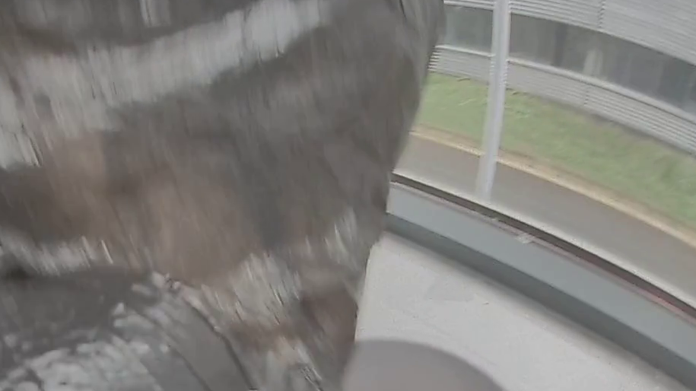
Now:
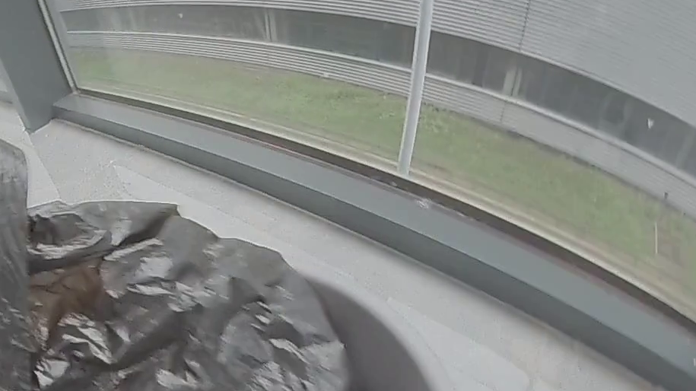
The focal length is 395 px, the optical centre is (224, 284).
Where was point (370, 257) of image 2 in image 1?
[472, 289]
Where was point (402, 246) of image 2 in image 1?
[501, 279]
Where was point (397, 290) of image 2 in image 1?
[497, 322]
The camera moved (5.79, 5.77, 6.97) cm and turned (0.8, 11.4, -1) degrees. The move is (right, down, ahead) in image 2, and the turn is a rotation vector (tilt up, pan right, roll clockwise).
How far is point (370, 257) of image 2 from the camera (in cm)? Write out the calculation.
In image 1: (472, 289)
Lens distortion: too large to triangulate
Depth ≈ 52.3 cm
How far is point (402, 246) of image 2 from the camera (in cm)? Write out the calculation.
In image 1: (501, 279)
Lens distortion: too large to triangulate
Depth ≈ 51.2 cm
